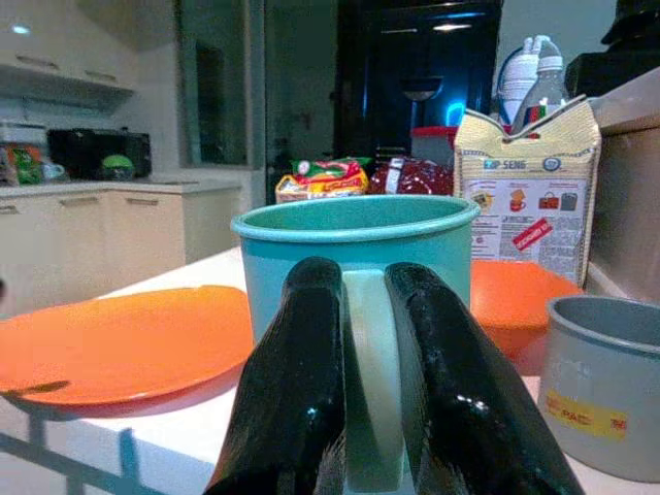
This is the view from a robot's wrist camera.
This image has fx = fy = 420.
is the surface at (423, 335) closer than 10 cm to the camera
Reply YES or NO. YES
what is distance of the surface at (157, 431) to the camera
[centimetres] 25.8
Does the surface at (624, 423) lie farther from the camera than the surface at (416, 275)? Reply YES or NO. YES
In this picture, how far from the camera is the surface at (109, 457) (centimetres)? 26.3
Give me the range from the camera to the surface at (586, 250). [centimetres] 46.0
